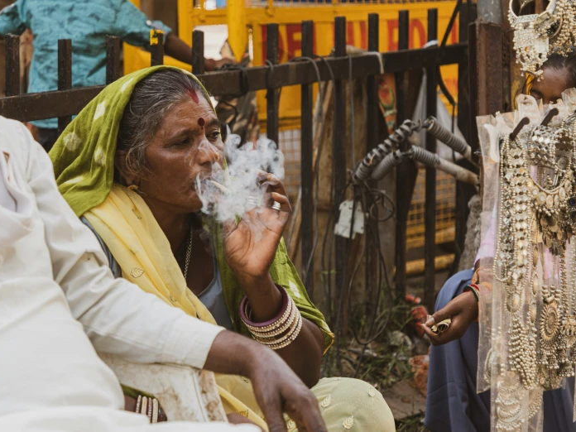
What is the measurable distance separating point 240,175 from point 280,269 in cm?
37

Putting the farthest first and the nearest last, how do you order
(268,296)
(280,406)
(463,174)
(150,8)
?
1. (150,8)
2. (463,174)
3. (268,296)
4. (280,406)

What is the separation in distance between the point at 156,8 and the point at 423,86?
2855mm

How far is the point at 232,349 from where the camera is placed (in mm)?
2233

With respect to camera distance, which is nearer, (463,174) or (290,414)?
(290,414)

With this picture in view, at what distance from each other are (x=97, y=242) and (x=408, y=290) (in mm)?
4123

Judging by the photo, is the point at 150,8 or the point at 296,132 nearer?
the point at 296,132

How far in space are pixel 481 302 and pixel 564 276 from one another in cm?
36

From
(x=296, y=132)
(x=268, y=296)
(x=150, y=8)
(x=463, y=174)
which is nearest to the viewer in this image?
(x=268, y=296)

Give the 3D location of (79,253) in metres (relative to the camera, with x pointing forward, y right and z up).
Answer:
(2.33, -0.59, -0.11)

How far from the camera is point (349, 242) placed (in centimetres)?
525

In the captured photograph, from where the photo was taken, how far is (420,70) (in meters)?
5.55

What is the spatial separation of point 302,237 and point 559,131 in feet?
7.64

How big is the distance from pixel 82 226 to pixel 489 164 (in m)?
1.48

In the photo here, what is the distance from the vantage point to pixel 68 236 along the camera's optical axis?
234 centimetres

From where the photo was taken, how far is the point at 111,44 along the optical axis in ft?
13.4

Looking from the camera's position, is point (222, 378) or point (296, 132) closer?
point (222, 378)

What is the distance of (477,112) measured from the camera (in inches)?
150

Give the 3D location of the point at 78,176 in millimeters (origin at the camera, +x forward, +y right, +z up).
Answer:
(2836, -718, 135)

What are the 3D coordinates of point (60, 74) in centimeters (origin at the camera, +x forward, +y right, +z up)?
(388, -106, 66)

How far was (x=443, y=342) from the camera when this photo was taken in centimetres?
324

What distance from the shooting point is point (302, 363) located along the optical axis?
280 centimetres

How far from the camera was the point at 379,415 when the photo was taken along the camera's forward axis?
9.67ft
